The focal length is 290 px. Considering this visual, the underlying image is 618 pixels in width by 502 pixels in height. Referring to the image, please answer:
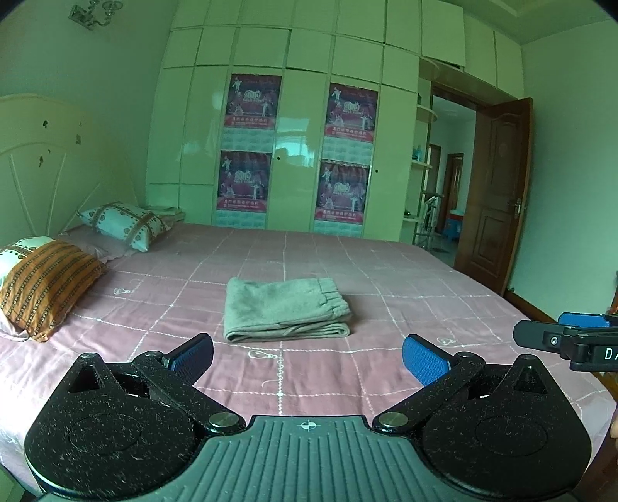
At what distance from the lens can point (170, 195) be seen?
2.01m

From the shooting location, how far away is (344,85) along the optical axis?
74.04 inches

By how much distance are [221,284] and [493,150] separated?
299.4 cm

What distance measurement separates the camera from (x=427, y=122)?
7.635 ft

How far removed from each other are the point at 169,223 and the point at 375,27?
84.37 inches

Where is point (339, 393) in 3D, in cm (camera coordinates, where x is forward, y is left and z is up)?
(46.5, -5.6, -21.6)

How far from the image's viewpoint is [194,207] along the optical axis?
207.3 centimetres

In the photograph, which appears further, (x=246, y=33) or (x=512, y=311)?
(x=246, y=33)

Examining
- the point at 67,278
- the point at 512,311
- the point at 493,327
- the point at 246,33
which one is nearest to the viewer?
the point at 67,278

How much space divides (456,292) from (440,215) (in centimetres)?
549.0

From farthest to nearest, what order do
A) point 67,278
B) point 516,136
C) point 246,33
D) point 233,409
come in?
point 516,136 → point 246,33 → point 67,278 → point 233,409

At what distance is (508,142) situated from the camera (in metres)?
2.17

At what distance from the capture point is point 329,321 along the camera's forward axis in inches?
26.87

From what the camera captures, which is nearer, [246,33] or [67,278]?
[67,278]

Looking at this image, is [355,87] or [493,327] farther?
[355,87]

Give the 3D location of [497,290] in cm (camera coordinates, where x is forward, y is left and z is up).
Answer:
(233.7, -181.4, -21.8)

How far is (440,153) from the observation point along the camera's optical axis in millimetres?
5685

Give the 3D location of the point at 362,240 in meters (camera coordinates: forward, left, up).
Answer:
(1.655, -0.316, 0.160)

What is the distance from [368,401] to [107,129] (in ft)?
5.85

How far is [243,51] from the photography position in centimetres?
169.4

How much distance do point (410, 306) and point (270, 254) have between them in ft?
1.99

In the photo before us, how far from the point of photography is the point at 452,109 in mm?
4256

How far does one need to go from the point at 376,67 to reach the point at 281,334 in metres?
2.19
